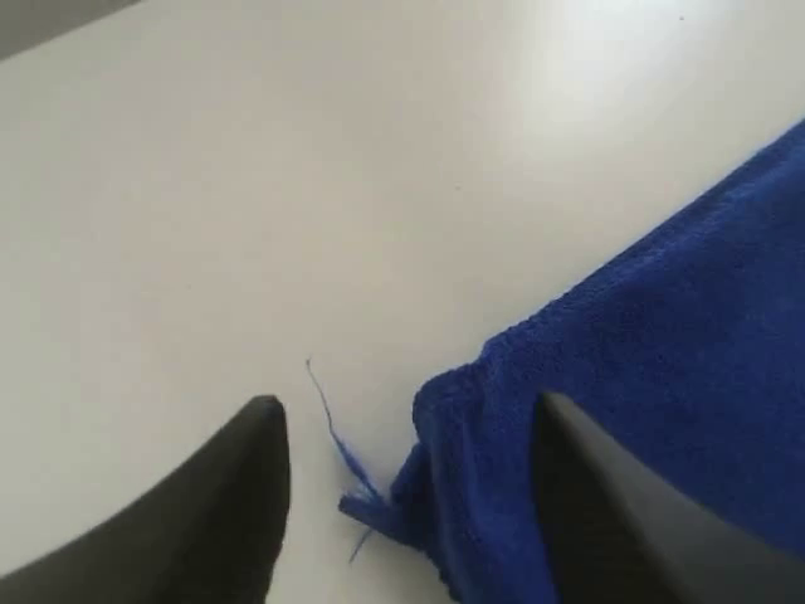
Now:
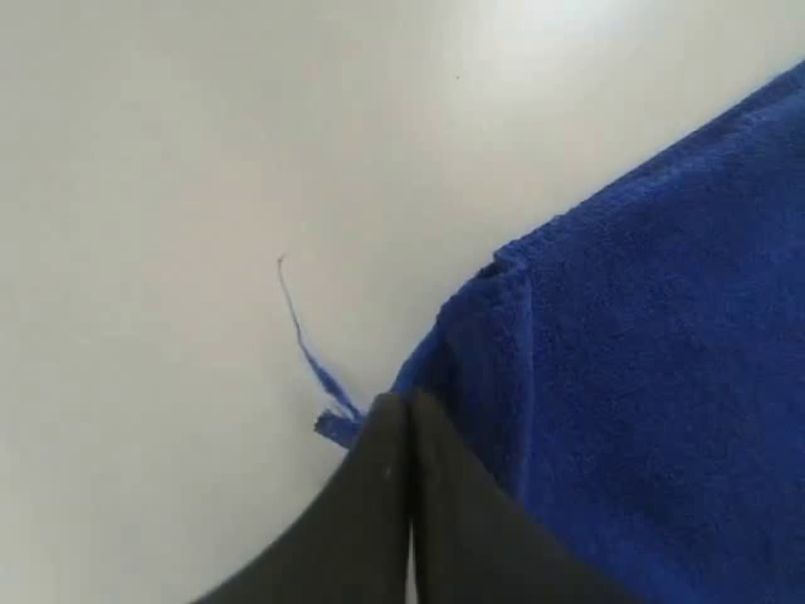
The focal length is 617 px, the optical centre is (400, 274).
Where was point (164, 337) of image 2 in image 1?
hidden
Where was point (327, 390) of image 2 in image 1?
[353, 473]
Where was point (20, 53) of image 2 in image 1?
[102, 202]
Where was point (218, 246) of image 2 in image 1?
[260, 349]
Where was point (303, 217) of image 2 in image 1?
[331, 318]
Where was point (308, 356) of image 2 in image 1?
[338, 443]
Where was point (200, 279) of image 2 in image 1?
[246, 380]
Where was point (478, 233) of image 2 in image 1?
[486, 320]
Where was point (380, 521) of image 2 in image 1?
on the gripper
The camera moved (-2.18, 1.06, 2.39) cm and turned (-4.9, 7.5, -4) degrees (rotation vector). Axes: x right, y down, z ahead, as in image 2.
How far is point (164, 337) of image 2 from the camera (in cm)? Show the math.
In image 1: hidden, so can't triangulate
Estimated depth ≈ 15.5 cm
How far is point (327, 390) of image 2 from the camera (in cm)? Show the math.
In image 1: (353, 473)
Lens distortion: small
With the camera's turn undone = (353, 473) rotated by (4.9, -7.5, 4) degrees = (261, 413)
Shift in x = 261 - 327 = -66 px
Pixels from centre = 261 - 400 = -139 px
Depth = (focal length × move right - pixels from centre × move ahead) / shift = (617 × (-2.18) - (-139) × 2.39) / (-66) = (-1345.06 - (-332.21)) / (-66) = -1012.85 / (-66) = 15.3 cm
